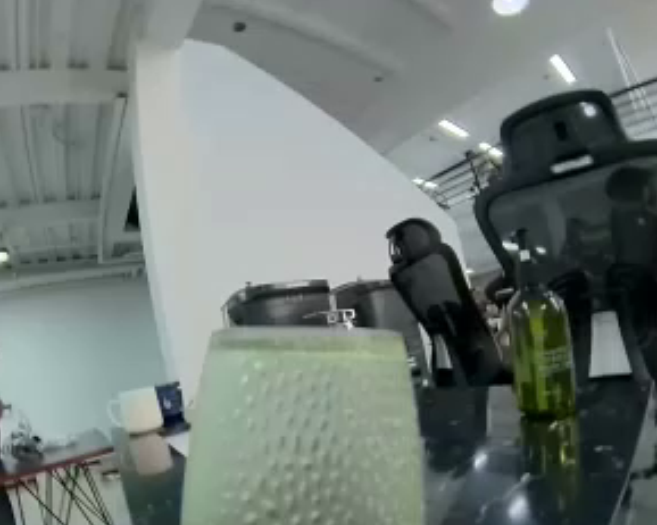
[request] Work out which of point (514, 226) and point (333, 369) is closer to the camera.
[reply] point (333, 369)
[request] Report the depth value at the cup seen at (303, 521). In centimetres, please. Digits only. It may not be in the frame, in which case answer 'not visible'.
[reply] 7.0
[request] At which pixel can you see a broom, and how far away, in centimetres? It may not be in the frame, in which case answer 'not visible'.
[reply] not visible
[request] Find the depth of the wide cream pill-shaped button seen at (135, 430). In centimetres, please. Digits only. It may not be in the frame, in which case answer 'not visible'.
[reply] not visible
